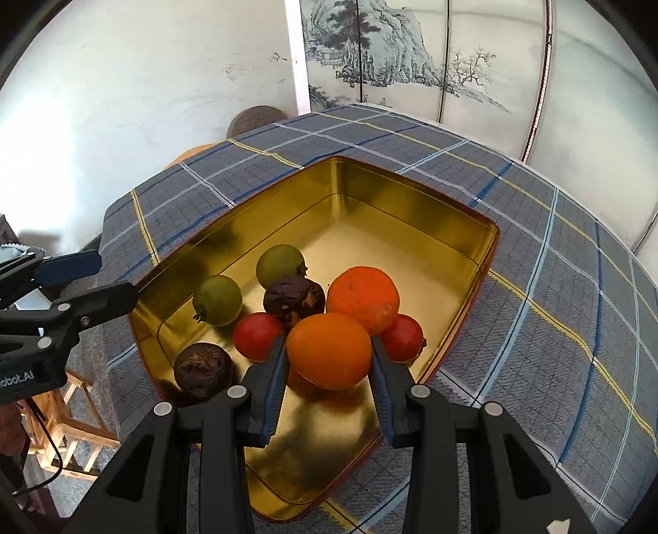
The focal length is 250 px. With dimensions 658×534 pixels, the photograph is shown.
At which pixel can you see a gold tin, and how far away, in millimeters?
(411, 193), 205 millimeters

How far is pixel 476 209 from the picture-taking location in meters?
0.251

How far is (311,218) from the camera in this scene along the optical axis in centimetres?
24.4

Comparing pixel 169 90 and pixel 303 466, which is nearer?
pixel 303 466

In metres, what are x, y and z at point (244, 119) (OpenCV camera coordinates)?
(-0.506, -0.985, 1.271)

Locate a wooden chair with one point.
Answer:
[74,431]

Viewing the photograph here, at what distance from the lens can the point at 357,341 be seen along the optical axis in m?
0.098

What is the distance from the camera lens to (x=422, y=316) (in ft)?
0.567

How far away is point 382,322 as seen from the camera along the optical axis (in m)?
0.124

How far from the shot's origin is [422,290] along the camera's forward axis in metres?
0.186

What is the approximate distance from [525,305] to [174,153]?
1.715m

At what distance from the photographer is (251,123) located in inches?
51.54

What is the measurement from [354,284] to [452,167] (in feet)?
0.996

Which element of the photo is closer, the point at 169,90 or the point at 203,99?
the point at 169,90

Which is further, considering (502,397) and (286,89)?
(286,89)

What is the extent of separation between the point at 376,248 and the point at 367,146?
235 millimetres

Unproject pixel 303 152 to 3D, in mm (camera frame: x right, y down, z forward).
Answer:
(-36, -196, 354)

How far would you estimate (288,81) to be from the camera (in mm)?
1324

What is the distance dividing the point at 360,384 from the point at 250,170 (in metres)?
0.316
